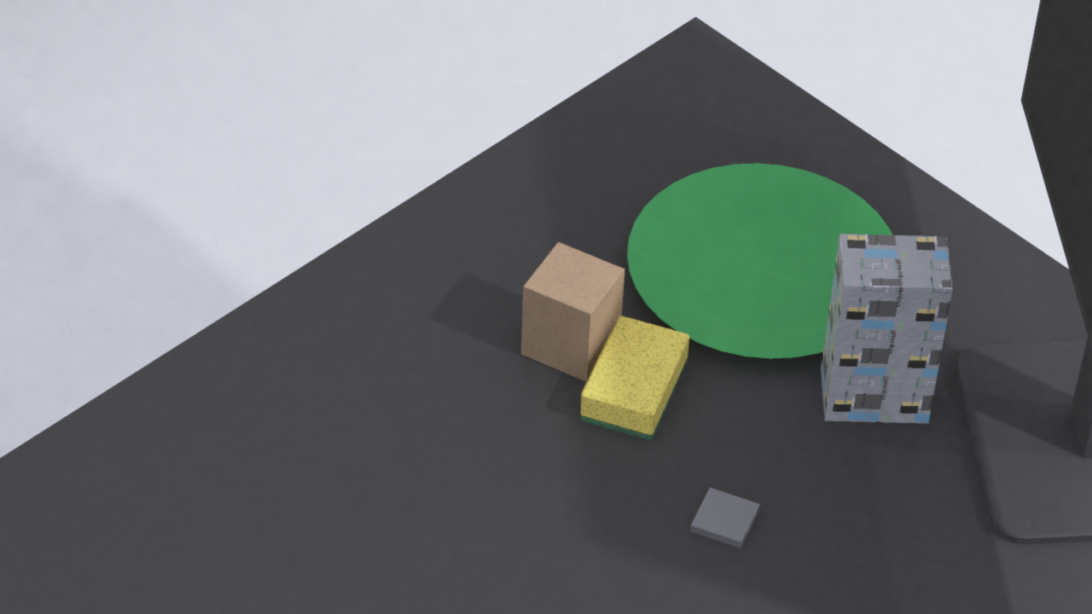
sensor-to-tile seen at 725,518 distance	8.1 ft
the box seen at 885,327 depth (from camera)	8.1 ft
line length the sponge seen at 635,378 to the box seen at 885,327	0.7 ft
